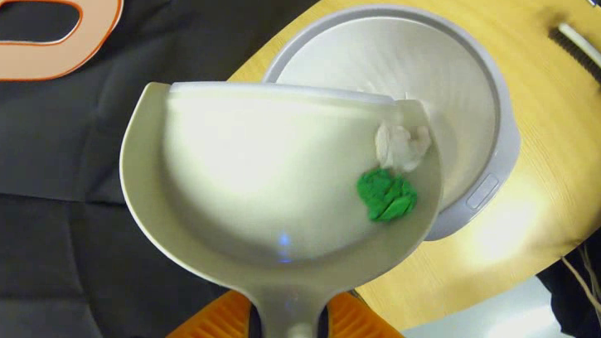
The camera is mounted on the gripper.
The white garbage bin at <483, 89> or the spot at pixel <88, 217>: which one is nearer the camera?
the white garbage bin at <483, 89>

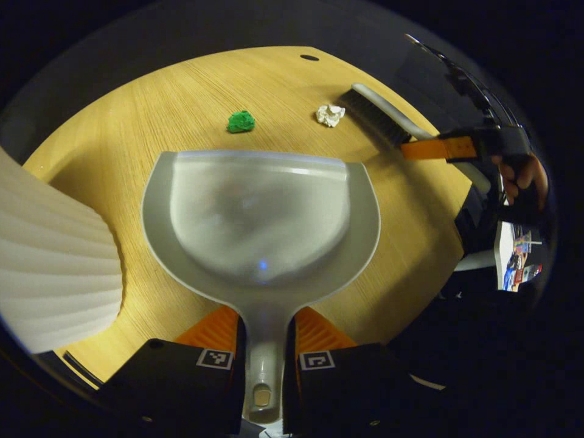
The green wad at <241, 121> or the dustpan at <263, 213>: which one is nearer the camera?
the dustpan

